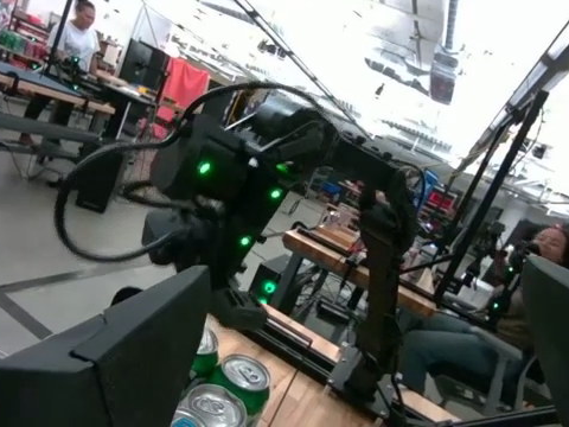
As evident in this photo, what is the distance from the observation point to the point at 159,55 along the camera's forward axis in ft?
15.002

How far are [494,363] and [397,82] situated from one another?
4.353m

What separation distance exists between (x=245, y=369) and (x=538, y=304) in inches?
13.85

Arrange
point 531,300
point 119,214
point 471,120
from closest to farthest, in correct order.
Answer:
point 531,300, point 119,214, point 471,120

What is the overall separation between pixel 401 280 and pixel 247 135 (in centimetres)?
162.9

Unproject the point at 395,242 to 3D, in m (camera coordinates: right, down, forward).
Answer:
(0.160, 0.042, 0.544)

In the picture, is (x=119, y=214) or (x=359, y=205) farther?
(x=119, y=214)

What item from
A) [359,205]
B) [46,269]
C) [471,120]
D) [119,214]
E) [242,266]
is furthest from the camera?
[471,120]

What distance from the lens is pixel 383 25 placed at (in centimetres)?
470.6

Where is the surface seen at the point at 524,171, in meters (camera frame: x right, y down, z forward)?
(2.984, -0.524, 4.579)

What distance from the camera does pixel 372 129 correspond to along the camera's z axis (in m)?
5.370

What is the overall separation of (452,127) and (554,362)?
216.41 inches

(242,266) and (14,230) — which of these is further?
(14,230)

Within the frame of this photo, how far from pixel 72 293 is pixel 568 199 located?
5.108 m

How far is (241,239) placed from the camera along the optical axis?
1.282ft

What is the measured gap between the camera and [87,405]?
6.0 centimetres

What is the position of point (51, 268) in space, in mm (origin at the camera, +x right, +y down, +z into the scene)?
(-1372, 326, 2334)

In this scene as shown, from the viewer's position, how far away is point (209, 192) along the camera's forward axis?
0.349m

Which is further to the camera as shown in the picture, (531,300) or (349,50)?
(349,50)

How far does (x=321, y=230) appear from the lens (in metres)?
2.098

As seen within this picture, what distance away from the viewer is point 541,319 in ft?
0.300

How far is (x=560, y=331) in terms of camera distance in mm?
85

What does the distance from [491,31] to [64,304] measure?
4.319 m
